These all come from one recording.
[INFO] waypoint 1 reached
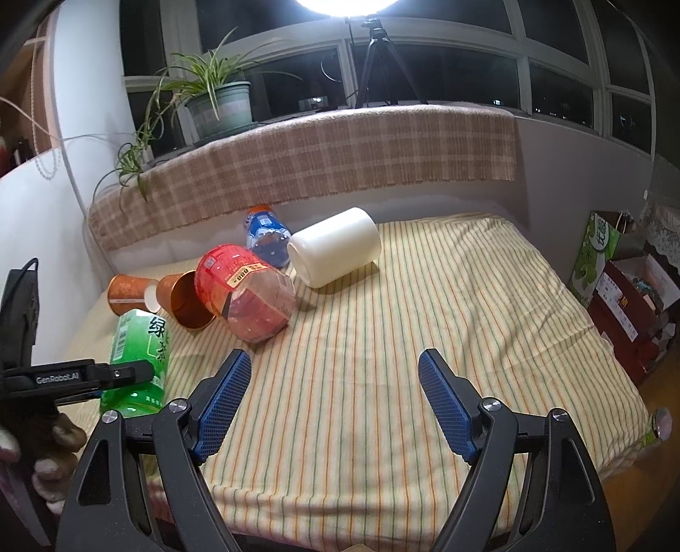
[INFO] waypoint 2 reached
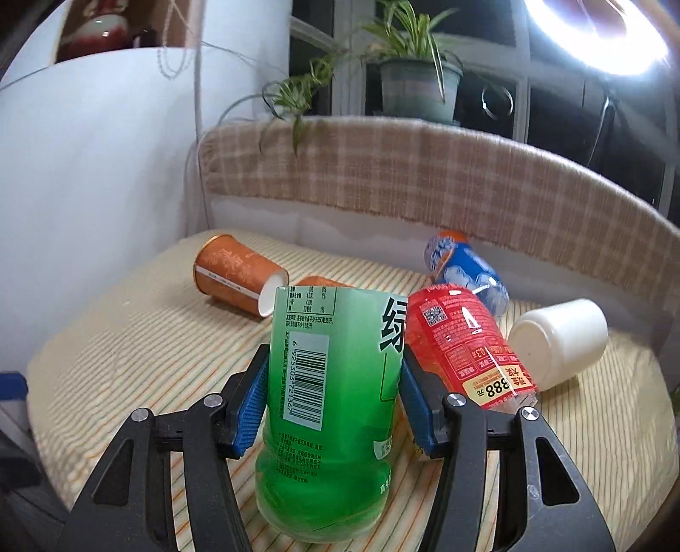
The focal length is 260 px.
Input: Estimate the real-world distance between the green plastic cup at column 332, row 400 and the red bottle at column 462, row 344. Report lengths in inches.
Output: 3.2 inches
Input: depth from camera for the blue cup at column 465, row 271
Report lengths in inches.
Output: 9.0 inches
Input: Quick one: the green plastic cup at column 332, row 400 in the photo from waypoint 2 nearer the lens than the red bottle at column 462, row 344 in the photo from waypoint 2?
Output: yes
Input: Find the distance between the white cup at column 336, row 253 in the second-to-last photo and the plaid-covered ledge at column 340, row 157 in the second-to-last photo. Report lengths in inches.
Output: 7.3 inches
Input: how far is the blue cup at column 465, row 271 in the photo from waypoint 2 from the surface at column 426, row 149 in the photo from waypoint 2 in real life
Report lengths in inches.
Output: 6.2 inches
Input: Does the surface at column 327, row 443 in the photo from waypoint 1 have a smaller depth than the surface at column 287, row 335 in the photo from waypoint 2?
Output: no
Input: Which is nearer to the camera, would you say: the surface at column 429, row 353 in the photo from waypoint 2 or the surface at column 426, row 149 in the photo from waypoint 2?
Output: the surface at column 429, row 353 in the photo from waypoint 2
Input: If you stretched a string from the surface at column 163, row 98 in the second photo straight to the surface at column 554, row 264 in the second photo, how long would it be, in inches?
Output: 26.5 inches
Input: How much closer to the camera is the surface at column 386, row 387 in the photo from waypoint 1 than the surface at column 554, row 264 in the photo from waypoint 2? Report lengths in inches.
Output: 2.0 inches
